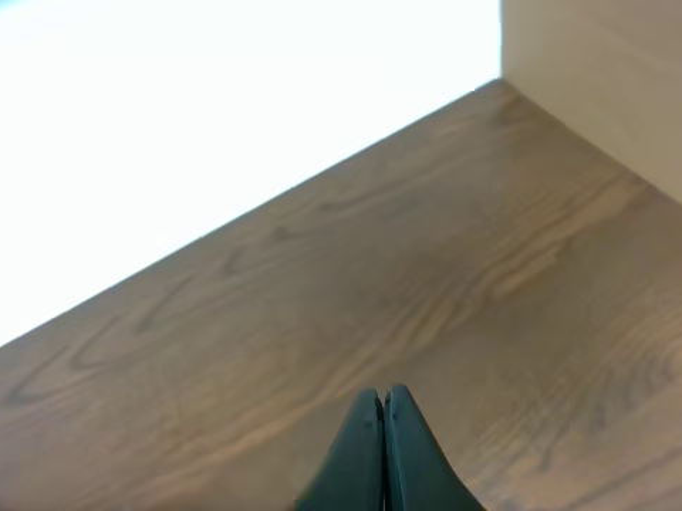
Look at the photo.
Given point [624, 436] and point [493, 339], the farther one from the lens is point [493, 339].
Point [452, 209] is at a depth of 64.1 centimeters.
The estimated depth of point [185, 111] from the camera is 59.7 centimeters.
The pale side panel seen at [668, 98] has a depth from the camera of 49.3 centimeters.
